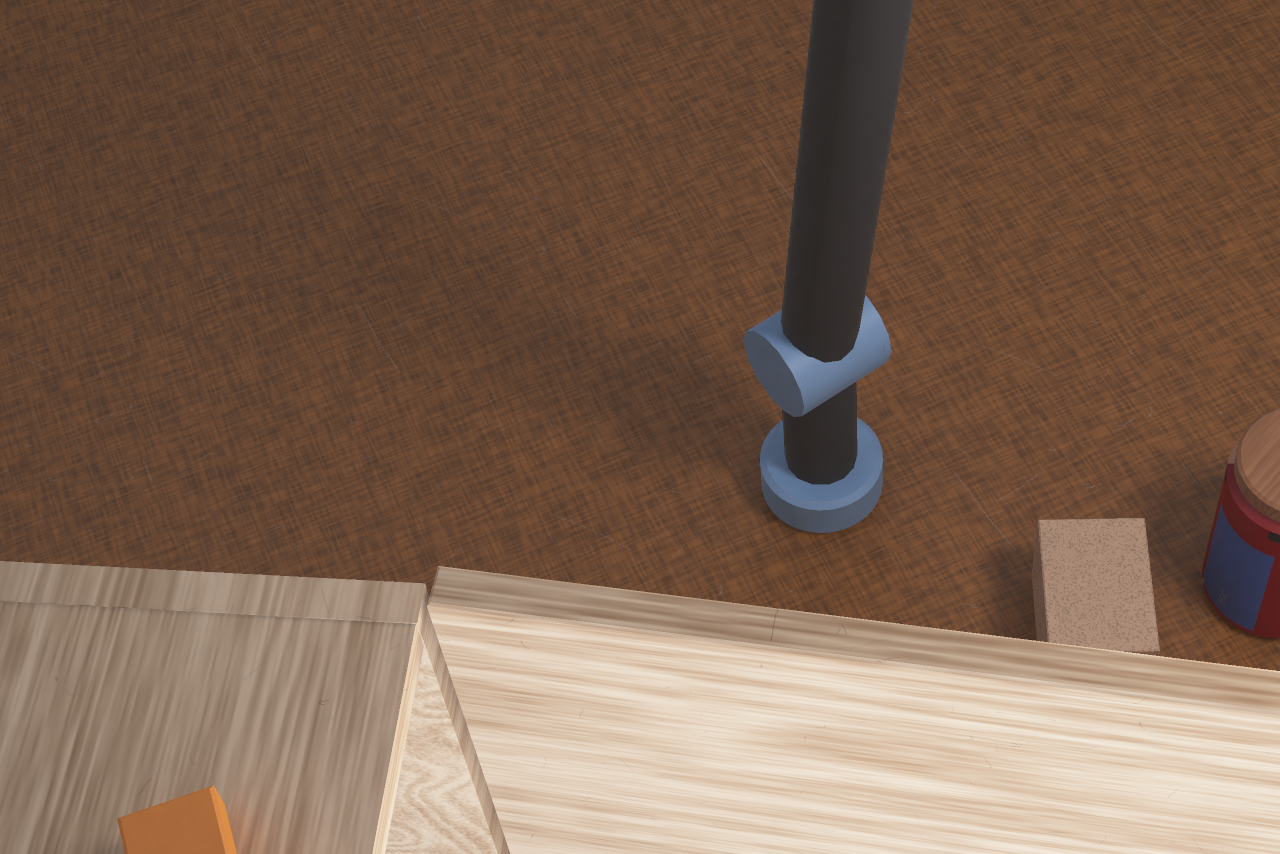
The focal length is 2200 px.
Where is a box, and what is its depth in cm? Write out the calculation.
Pixel: (1094, 585)
Endpoints: (1033, 588), (1152, 586)
Apparent span = sqrt((1152 - 1033)^2 + (588 - 586)^2) = 119 px
True span: about 6.9 cm
Distance from the camera = focal length * true span / apparent span = 2200 * 6.9 / 119 = 127.6 cm
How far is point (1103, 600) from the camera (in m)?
1.280
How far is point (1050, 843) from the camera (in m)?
0.706
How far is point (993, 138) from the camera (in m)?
1.572
